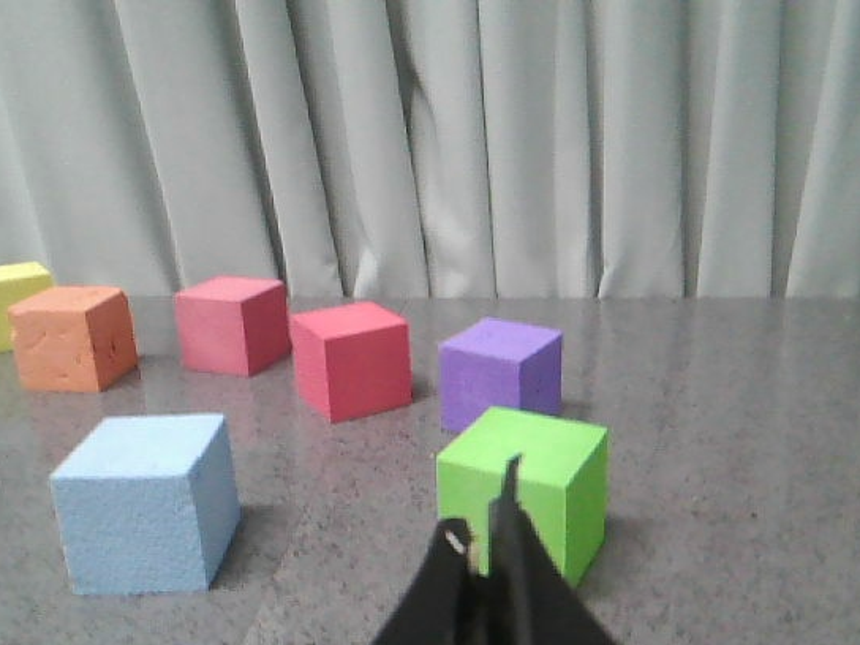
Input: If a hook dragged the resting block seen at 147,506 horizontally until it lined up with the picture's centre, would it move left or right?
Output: right
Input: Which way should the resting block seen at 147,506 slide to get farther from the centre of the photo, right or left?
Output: left
